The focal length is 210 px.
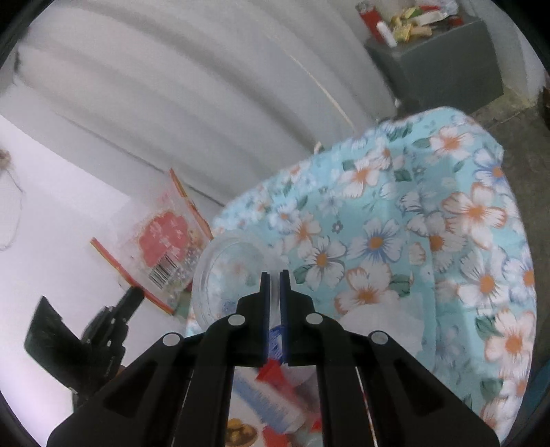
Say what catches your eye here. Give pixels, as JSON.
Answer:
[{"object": "clear cup", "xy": [223, 275]}]

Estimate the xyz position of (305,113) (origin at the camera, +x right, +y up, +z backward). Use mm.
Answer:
(157, 548, -907)

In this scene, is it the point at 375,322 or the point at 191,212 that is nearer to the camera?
the point at 375,322

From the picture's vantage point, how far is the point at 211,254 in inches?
6.42

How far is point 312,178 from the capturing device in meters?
0.348

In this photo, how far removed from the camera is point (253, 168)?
1.290 meters

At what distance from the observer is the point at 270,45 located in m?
0.631

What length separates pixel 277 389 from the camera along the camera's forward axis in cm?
14.5

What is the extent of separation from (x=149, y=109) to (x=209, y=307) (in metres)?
1.201

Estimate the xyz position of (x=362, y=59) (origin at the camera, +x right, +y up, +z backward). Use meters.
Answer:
(0.390, 0.727, -0.641)

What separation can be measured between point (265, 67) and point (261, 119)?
0.318 meters

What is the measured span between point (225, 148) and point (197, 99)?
0.346 metres

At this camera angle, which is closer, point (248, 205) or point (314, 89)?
point (248, 205)

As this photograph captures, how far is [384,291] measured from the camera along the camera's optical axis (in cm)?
18.8

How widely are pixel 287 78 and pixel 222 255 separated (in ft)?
2.986

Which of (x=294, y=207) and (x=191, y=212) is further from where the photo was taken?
(x=294, y=207)

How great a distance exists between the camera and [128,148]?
107.2cm

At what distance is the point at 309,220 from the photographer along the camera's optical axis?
1.020 feet
